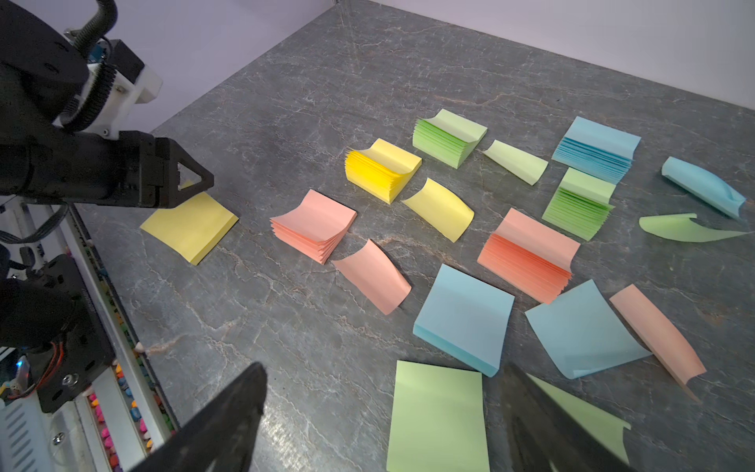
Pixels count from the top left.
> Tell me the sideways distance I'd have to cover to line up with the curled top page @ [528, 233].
165 mm right
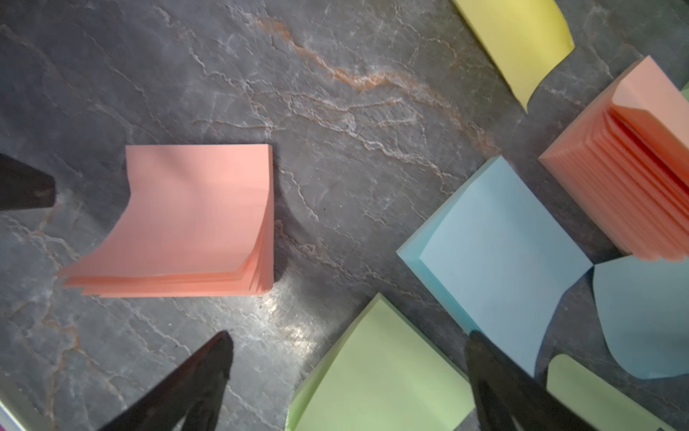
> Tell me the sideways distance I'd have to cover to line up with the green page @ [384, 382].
20 mm right
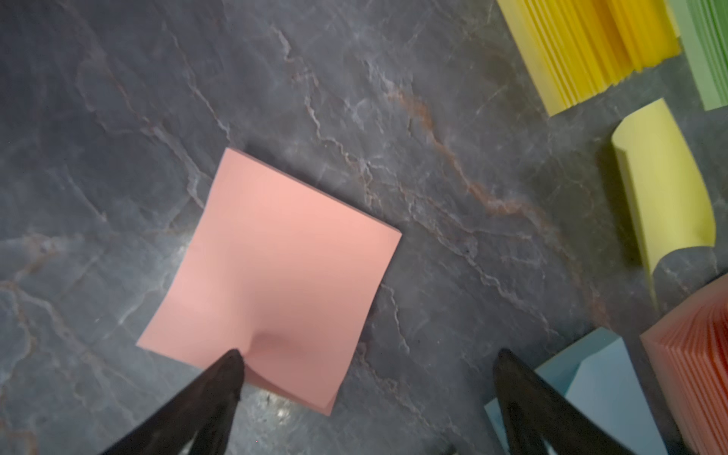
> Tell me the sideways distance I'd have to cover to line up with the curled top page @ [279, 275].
39 mm left
